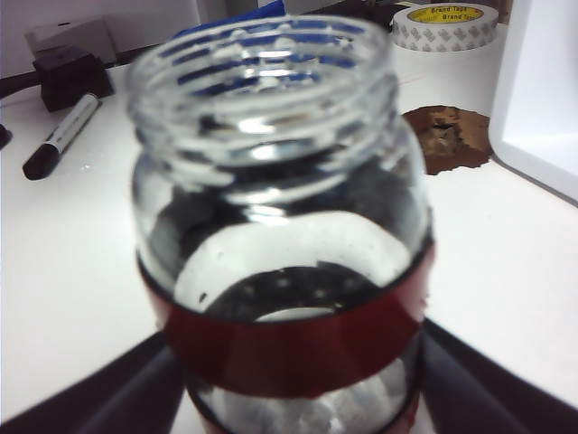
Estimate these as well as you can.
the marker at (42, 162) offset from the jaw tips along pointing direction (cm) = 22
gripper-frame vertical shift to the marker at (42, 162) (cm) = 4 down
